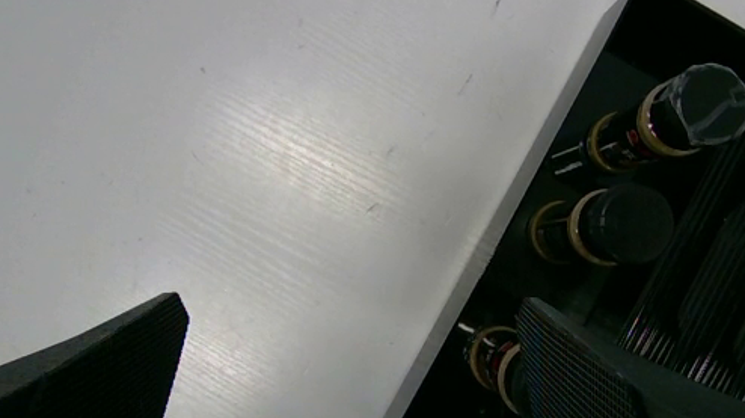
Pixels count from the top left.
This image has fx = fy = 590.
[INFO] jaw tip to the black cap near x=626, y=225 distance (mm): 182
